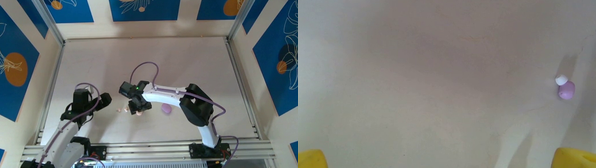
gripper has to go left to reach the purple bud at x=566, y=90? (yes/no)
no
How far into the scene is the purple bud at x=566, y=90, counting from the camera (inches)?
~9.6 inches
